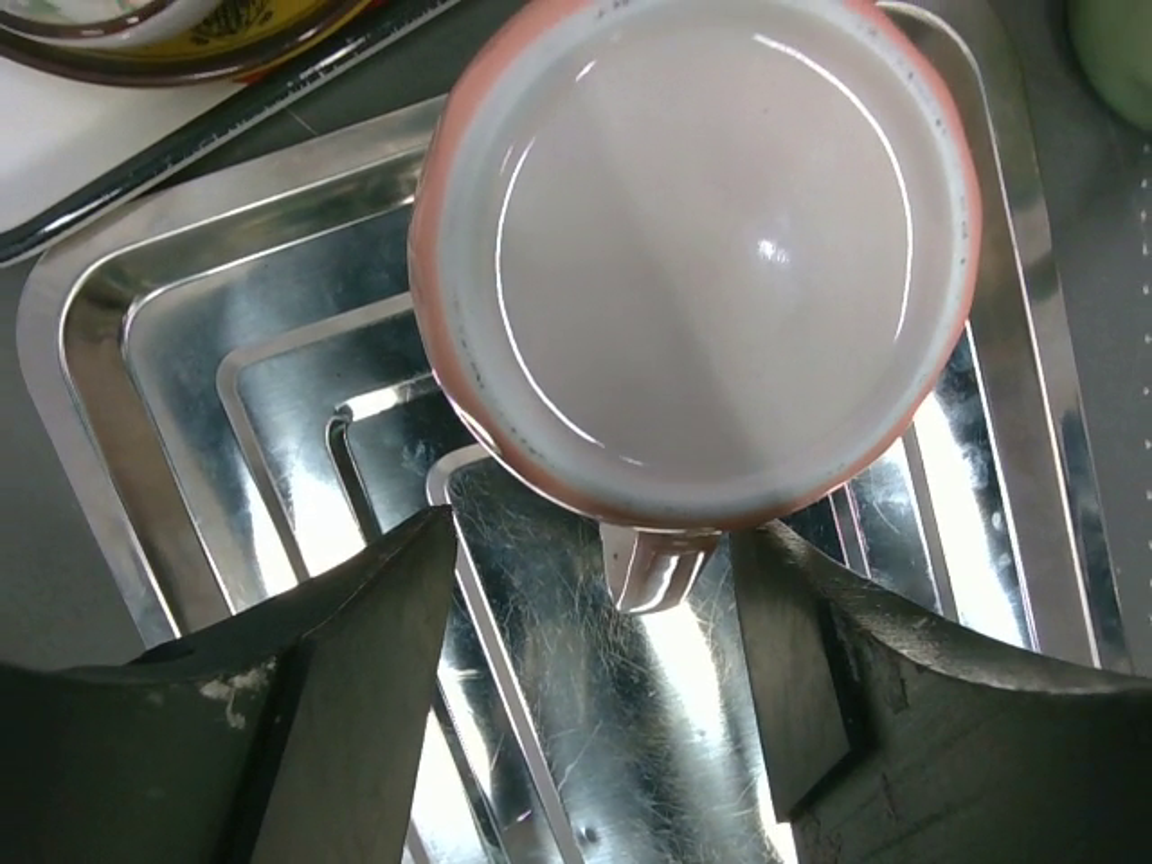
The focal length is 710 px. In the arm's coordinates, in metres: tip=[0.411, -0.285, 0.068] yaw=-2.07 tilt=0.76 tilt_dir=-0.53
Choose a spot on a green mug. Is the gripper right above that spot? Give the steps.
Green mug: pixel (1118, 40)
Spot straight below the gripper: (586, 484)
Gap right in the picture ≈ 0.124 m
Gap up in the picture ≈ 0.107 m
Picture right, in the arm's axes = (cos(yaw), sin(yaw)) = (cos(-2.07), sin(-2.07)) = (-0.479, -0.878)
Picture up, in the arm's axes = (-sin(yaw), cos(yaw)) = (0.878, -0.479)
Move = gap right × picture right + gap up × picture up = 0.124 × (-0.479, -0.878) + 0.107 × (0.878, -0.479) = (0.035, -0.160) m
Goal = tip + move = (0.411, -0.285) + (0.035, -0.160) = (0.446, -0.445) m
Distance to move = √(0.035² + (-0.160)²) = 0.164 m
Lined up (within 0.02 m)? 0.164 ≥ 0.02, so no
